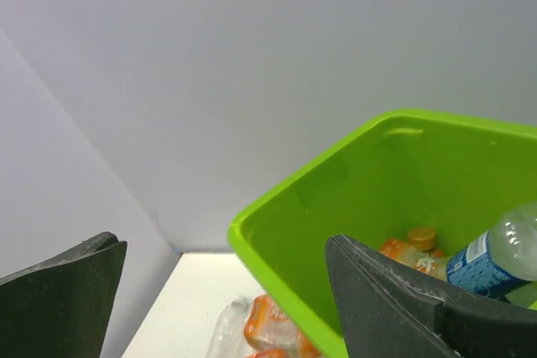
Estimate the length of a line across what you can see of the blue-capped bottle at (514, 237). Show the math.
Physical size ≈ 5.8 cm
Endpoints: (505, 214), (531, 281)
Size in pixels = √((531 - 505)² + (281 - 214)²) = 72 px
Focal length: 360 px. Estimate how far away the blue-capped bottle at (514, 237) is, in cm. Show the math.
Distance from the camera = focal length × physical size / size in pixels = 360 × 5.8 / 72 = 29.0 cm
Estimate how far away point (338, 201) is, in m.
0.487
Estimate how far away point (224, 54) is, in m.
0.609
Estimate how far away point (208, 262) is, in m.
1.008
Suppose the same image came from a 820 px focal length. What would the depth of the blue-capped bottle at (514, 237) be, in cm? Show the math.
Distance from the camera = focal length × physical size / size in pixels = 820 × 5.8 / 72 = 66.1 cm
